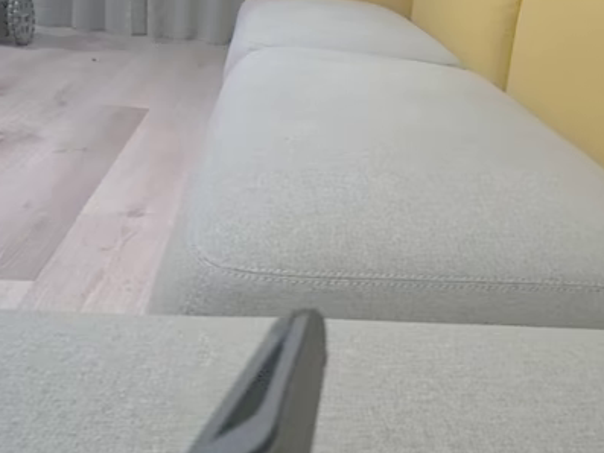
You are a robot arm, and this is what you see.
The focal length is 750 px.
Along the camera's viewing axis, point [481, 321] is 0.6 m out.
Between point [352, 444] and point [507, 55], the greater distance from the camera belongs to point [507, 55].
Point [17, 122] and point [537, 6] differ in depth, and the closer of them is point [537, 6].
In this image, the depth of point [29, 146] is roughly 2.0 m.
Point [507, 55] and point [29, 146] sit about 1.2 m from each other.
